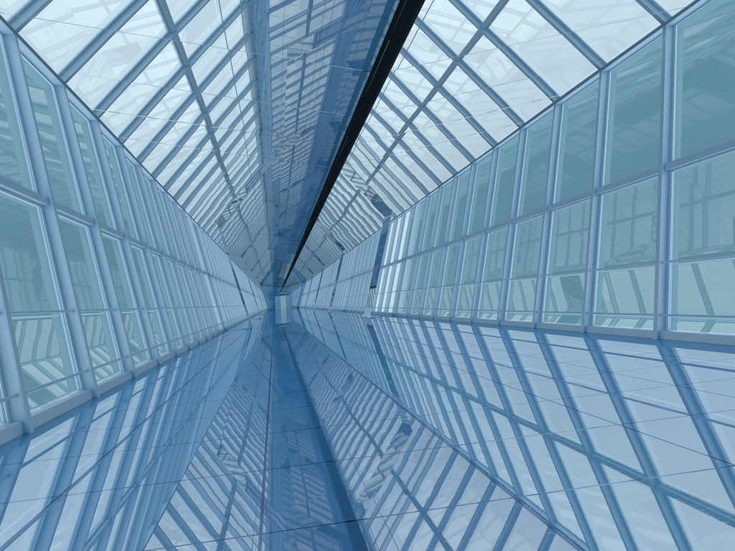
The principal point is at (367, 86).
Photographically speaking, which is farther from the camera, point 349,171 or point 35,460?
point 349,171

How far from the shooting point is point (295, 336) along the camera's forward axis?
15901 mm

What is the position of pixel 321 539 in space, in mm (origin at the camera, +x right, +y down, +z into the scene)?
(-164, 1637, 2191)

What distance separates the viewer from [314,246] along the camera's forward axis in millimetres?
33874

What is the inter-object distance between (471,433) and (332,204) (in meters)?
15.6

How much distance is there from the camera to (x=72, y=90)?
33.2 ft

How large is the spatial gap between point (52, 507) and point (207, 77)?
6.36 metres

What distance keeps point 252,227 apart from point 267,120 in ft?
54.4

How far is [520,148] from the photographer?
14.9 meters

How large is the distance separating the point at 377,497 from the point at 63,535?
1.28 meters

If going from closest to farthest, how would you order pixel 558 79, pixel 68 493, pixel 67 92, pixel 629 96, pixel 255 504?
pixel 255 504, pixel 68 493, pixel 67 92, pixel 558 79, pixel 629 96

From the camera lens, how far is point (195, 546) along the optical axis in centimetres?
223

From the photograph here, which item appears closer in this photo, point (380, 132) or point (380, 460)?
point (380, 460)

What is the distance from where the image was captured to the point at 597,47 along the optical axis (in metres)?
9.72

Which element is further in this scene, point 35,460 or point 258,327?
point 258,327

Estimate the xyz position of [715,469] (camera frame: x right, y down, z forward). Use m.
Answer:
(1.49, 1.63, 2.59)

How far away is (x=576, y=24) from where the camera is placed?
27.0 ft

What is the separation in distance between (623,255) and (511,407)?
34.9 metres

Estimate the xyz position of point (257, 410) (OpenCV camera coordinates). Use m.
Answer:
(-0.92, 2.69, 5.05)

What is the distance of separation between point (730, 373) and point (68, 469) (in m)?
4.85

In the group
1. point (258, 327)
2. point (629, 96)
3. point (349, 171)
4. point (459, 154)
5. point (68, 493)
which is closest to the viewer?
point (68, 493)

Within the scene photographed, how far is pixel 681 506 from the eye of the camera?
2.21 meters

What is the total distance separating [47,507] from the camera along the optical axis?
286 cm
